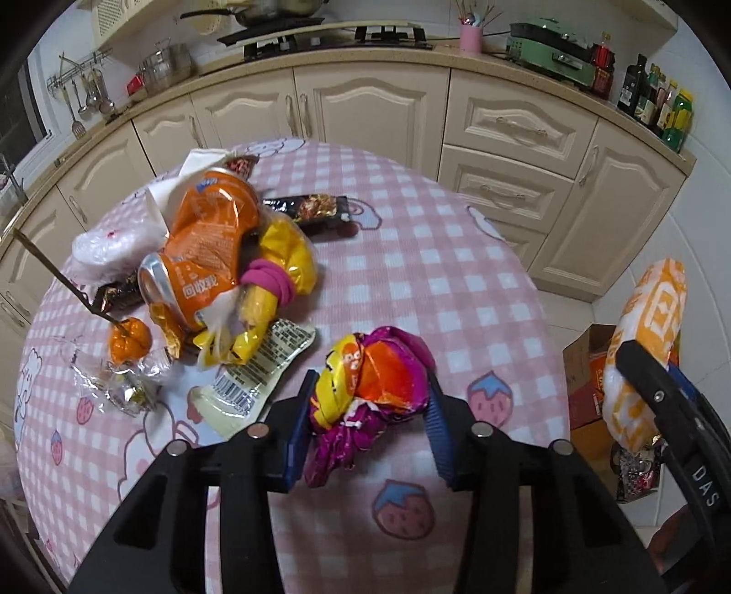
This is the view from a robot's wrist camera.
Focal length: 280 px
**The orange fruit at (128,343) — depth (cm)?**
13.3 centimetres

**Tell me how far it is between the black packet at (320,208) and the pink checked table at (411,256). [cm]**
7.4 centimetres

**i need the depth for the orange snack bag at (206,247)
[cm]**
13.2 centimetres

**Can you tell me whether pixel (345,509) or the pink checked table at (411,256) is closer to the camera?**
Pixel (345,509)

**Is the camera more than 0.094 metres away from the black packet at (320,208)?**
Yes

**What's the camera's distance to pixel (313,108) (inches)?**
24.5 inches

